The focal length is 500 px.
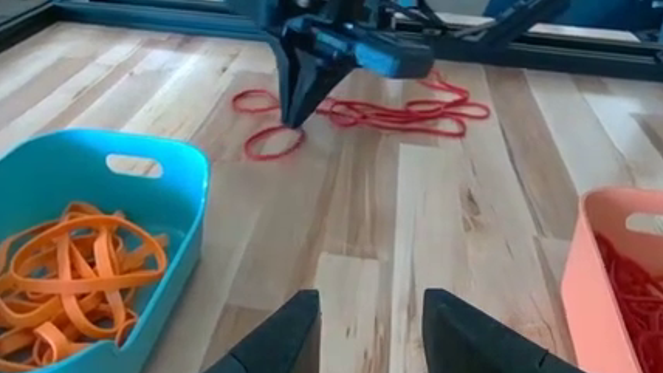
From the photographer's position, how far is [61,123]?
0.409 m

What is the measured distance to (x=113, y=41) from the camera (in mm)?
567

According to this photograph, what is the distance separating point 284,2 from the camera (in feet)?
1.063

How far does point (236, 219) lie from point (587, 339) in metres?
0.208

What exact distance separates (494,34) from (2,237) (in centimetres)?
50.4

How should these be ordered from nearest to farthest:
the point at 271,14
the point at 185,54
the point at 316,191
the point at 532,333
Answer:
the point at 532,333 < the point at 271,14 < the point at 316,191 < the point at 185,54

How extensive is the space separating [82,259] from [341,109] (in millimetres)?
271

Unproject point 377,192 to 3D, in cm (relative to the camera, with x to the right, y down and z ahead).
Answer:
(3.2, 0.5, 35.3)

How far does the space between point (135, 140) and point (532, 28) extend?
50.8cm

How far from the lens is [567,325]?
25.8 centimetres

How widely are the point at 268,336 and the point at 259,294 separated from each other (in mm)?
193

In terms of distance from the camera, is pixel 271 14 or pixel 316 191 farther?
pixel 316 191

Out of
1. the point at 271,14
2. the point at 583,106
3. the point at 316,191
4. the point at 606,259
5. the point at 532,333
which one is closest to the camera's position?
the point at 532,333

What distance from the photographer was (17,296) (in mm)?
225

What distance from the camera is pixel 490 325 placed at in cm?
8.4

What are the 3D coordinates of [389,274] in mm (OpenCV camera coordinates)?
(33, 51, 284)

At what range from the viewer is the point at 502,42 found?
1.849 feet

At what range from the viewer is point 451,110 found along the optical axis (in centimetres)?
46.6

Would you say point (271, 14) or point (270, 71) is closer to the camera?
point (271, 14)

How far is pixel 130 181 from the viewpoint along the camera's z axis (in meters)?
0.287

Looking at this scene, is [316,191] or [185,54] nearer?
[316,191]

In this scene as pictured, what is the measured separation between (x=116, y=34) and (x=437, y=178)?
418 mm

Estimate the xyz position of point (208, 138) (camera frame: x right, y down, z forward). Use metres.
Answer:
(-0.098, -0.037, 0.402)
